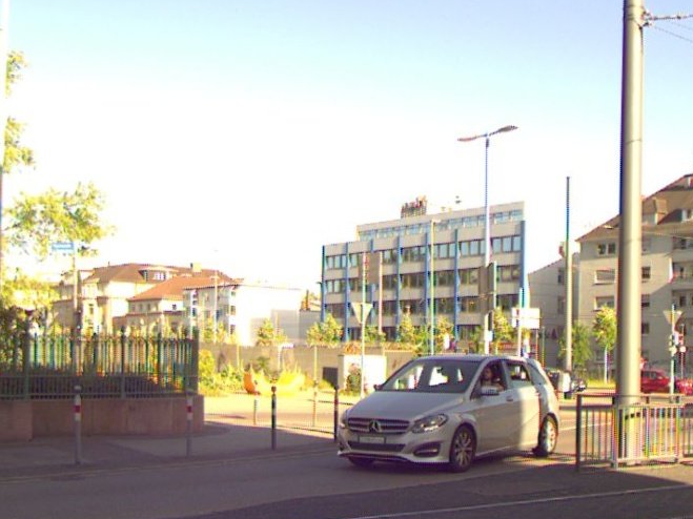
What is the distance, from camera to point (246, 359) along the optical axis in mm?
53414

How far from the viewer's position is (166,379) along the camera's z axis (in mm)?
18649

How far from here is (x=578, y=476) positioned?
39.3 ft

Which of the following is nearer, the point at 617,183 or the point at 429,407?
the point at 429,407

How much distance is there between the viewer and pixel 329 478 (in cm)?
1165

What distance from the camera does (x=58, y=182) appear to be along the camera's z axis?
59.5 meters

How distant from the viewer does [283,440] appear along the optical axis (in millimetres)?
16451

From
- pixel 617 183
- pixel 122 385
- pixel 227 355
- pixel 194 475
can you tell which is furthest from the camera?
pixel 227 355

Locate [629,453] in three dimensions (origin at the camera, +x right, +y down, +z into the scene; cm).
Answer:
(390, 261, 1461)

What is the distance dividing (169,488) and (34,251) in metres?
51.8

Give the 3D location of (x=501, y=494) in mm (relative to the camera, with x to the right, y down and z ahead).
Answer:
(1542, 2286, 10444)

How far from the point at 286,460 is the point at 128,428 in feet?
15.5

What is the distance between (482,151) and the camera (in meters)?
35.1

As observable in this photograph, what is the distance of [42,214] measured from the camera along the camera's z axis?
196ft

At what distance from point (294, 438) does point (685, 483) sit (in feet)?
22.9

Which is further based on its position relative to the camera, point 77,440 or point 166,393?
point 166,393

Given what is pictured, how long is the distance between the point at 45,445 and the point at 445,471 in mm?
6029

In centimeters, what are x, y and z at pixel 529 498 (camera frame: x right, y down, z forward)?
(177, 226, 1014)

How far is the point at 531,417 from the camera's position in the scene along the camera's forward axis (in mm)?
15910

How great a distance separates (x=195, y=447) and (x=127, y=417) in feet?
9.80

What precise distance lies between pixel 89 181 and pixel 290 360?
644 inches

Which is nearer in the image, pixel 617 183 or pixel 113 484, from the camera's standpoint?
pixel 113 484

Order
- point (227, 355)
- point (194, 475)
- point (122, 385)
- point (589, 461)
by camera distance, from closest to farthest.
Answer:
point (194, 475) → point (589, 461) → point (122, 385) → point (227, 355)
